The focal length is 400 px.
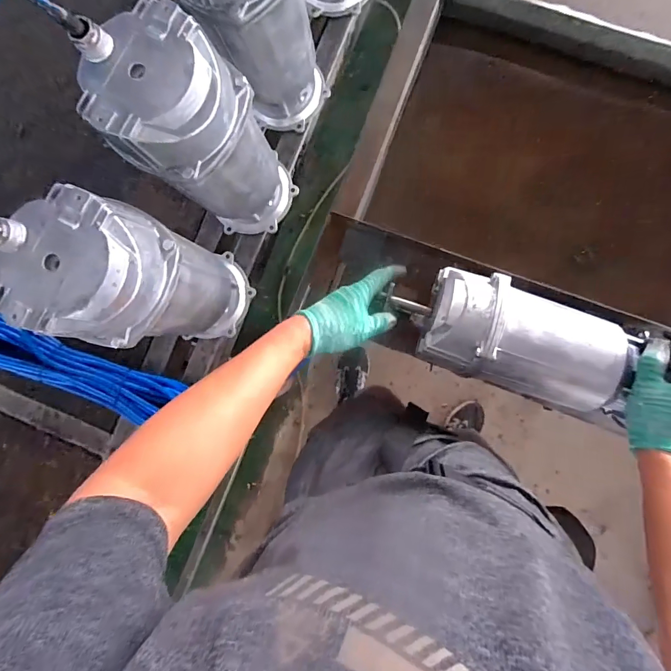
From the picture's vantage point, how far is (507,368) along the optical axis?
480 mm

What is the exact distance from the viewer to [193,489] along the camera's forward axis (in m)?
0.386

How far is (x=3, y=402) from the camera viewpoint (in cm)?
68.2

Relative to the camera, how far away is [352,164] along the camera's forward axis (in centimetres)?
61.3

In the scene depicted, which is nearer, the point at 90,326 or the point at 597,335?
the point at 90,326

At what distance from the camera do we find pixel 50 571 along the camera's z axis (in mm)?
261

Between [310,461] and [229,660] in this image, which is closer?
[229,660]

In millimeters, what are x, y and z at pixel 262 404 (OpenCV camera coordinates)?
(-77, 71, 440)

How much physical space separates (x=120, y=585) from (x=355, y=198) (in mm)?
535

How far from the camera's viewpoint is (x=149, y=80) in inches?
12.87

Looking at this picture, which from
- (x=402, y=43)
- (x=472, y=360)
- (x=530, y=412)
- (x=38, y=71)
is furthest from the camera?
(x=530, y=412)

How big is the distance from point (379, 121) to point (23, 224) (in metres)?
0.485

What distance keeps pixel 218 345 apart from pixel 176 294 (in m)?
0.228

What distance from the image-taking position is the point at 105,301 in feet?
1.096

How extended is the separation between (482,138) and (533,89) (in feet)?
0.398

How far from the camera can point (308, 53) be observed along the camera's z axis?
1.646 ft

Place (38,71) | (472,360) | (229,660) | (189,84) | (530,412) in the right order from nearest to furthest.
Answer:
(229,660), (189,84), (472,360), (38,71), (530,412)

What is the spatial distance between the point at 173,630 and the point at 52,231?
29.7cm

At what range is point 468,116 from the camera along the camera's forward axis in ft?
2.571

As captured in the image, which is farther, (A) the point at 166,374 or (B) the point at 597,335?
(A) the point at 166,374

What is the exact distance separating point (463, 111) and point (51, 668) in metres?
0.929

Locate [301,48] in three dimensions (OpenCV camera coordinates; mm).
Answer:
(-42, -358, 478)

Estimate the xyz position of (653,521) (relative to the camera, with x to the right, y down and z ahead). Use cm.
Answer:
(31.9, 18.4, 40.4)
